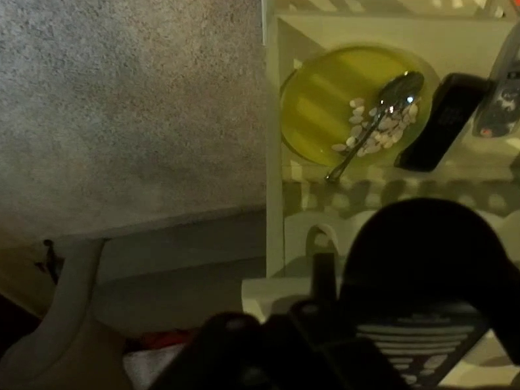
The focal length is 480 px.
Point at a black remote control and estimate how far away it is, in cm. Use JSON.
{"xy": [463, 89], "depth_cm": 57.2}
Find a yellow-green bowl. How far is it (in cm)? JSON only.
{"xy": [349, 72], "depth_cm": 55.5}
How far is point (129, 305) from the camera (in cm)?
190.0
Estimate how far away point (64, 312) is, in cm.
186.7
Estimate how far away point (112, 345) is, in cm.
196.1
